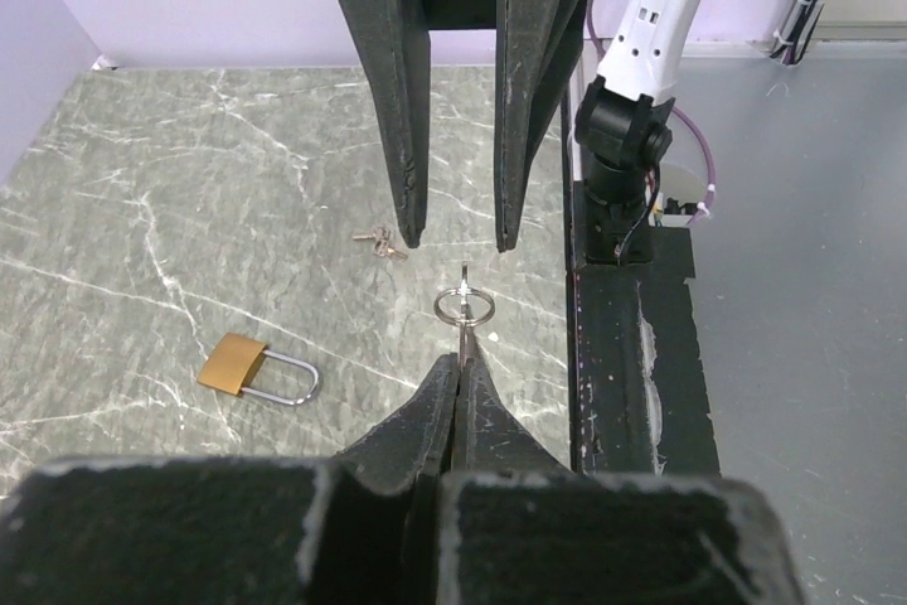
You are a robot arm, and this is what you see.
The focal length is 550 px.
Along the direction of approach, how far does the brass padlock at pixel (234,362) lie ahead of the tips (cm)? Just the number.
20.5
Relative to the hand, does the brass padlock at pixel (234,362) fall on the left or right?
left
